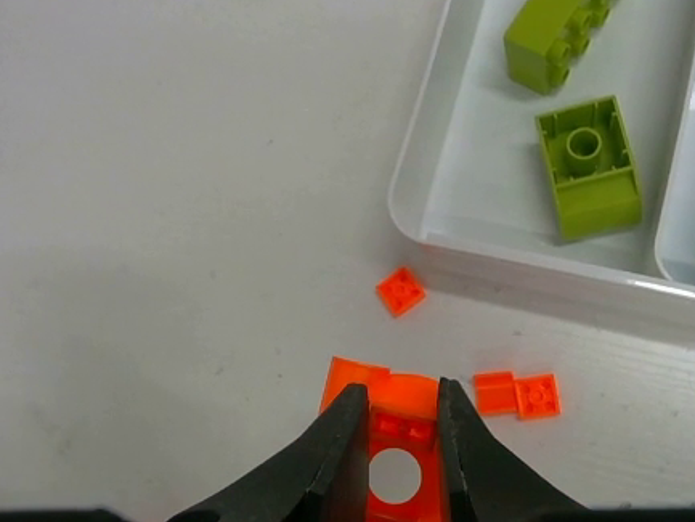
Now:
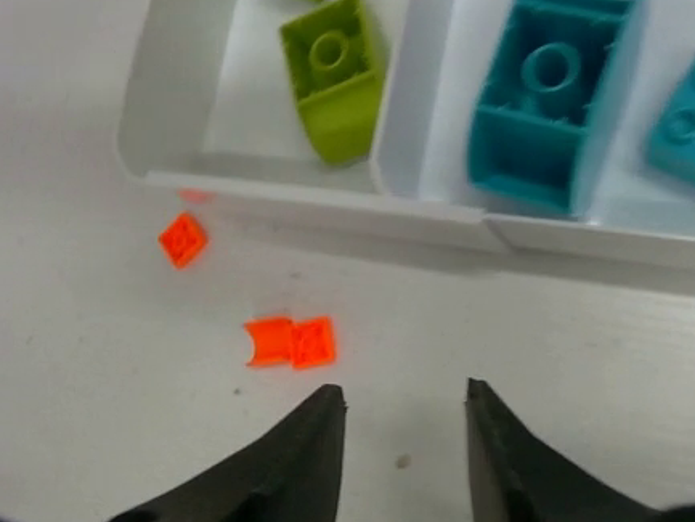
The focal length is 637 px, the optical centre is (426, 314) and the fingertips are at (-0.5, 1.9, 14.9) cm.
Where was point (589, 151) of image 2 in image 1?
out of view
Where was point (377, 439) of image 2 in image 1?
[605, 485]
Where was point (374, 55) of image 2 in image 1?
[630, 153]
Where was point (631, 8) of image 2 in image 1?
out of view
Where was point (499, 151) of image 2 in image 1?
out of view
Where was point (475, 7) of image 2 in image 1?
out of view
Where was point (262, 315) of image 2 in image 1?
[484, 368]
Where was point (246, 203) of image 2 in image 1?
[494, 265]
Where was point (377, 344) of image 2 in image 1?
[602, 402]
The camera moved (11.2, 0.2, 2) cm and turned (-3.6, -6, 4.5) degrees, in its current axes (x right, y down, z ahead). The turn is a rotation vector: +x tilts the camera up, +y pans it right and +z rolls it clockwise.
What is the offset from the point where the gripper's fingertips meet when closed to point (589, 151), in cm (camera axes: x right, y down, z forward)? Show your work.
In image 1: out of view, so can't triangulate
Depth ≈ 16.5 cm
Right of the camera = (x - centre x) * depth / focal length = (589 - 426) * 16.5 / 637 = 4.2 cm
Down from the camera = (y - centre y) * depth / focal length = (151 - 314) * 16.5 / 637 = -4.2 cm
Offset = (right, down, depth) - fingertips = (4.2, -4.2, 16.5) - (-0.5, 1.9, 14.9) = (4.7, -6.1, 1.6) cm
Between the fingers? no
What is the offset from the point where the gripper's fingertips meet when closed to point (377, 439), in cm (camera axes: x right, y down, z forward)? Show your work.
In image 1: (605, 485)
Lens distortion: small
With the camera's turn undone = (605, 485) rotated by (3.6, 6, -4.5) degrees = (688, 431)
Shift in x = 688 - 377 = 311 px
Pixels from centre = 688 - 426 = 262 px
Depth = (focal length * move right - pixels from centre * move ahead) / shift = (637 * 11.2 - 262 * 2) / 311 = (7134.4 - 524) / 311 = 6610.4 / 311 = 21.3 cm
Right of the camera = (x - centre x) * depth / focal length = (377 - 426) * 21.3 / 637 = -1.6 cm
Down from the camera = (y - centre y) * depth / focal length = (439 - 314) * 21.3 / 637 = 4.2 cm
Offset = (right, down, depth) - fingertips = (-1.6, 4.2, 21.3) - (-0.5, 1.9, 14.9) = (-1.1, 2.3, 6.4) cm
Between the fingers? no
